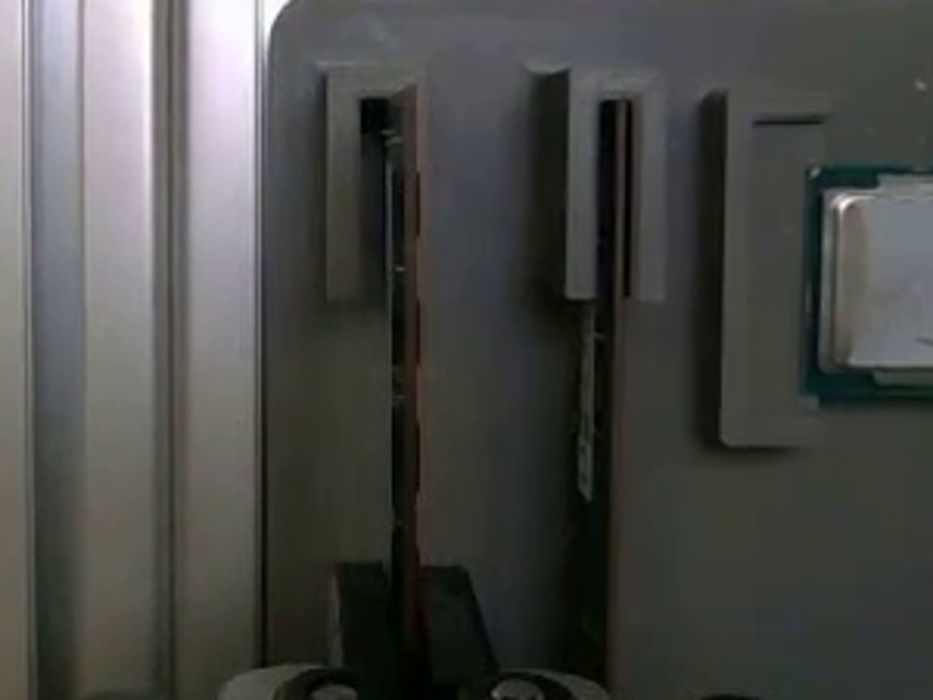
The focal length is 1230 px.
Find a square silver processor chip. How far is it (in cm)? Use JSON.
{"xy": [919, 256], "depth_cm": 19.3}
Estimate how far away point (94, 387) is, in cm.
21.0
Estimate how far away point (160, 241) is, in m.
0.209
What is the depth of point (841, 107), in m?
0.200
